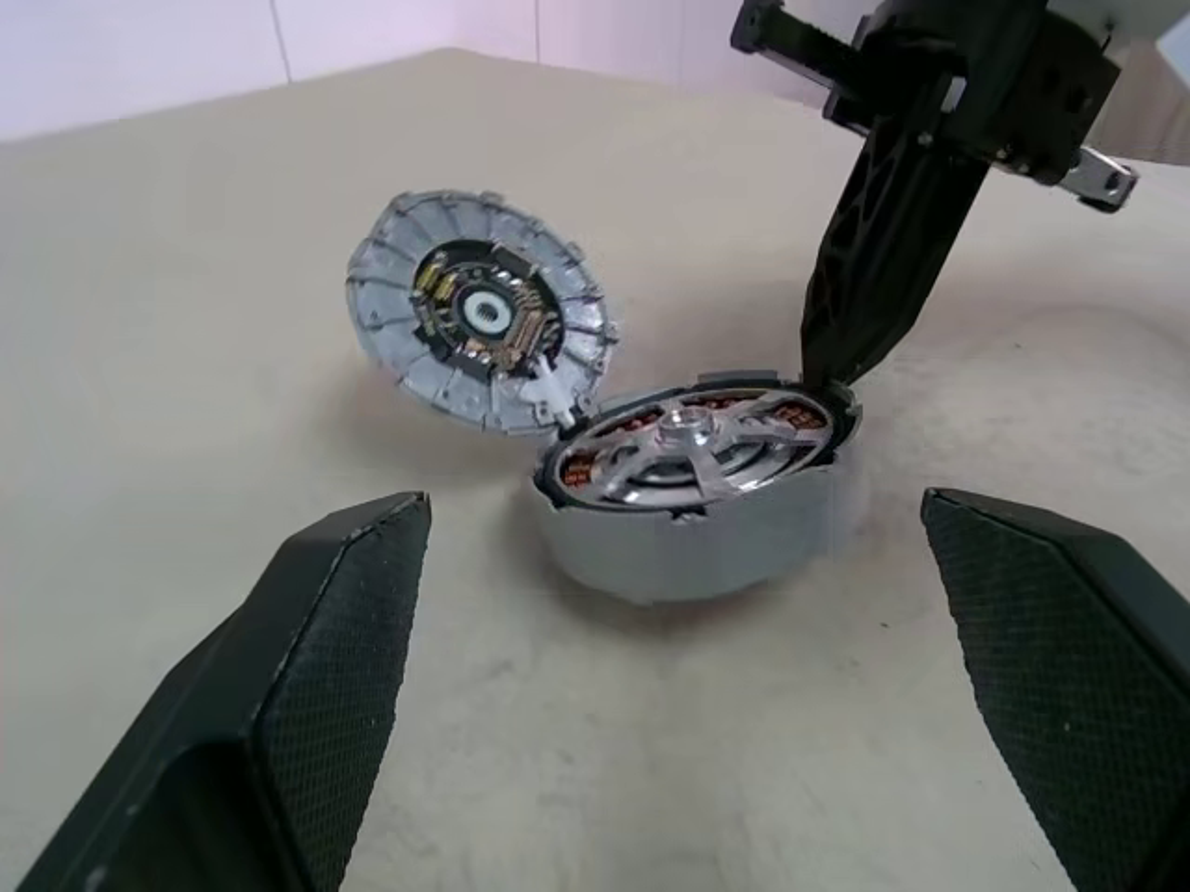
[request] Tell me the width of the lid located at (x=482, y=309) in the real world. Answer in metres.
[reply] 0.080 metres
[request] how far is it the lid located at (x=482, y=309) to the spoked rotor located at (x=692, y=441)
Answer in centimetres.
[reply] 7.8 centimetres
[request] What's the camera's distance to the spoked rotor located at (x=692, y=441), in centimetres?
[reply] 19.6 centimetres
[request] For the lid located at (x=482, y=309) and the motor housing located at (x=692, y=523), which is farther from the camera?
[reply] the lid
